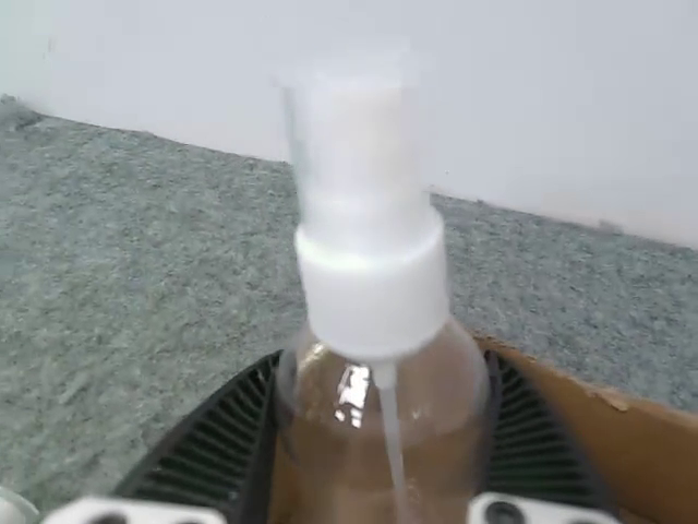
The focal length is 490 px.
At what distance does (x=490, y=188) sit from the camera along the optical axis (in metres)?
0.364

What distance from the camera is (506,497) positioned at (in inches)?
3.07

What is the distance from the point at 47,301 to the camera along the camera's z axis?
30.6 centimetres

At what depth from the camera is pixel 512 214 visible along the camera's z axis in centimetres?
36.4

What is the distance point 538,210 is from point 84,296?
31.3 cm

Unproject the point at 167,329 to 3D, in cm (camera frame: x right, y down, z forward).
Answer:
(-11.3, 3.9, 29.2)

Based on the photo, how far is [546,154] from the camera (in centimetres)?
33.5

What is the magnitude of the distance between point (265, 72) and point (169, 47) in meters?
0.079

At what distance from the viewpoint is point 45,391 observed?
257 millimetres

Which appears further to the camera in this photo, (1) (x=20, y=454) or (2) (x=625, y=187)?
(2) (x=625, y=187)

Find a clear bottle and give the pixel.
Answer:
[375,392]

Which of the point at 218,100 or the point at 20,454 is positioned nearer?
the point at 20,454

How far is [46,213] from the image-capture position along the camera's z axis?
374 millimetres

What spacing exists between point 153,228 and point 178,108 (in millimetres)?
116

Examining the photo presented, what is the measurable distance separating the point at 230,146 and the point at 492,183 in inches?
8.68

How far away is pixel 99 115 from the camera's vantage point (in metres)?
0.447

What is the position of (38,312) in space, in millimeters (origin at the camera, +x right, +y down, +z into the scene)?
(-193, 30, 298)

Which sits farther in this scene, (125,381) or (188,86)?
(188,86)
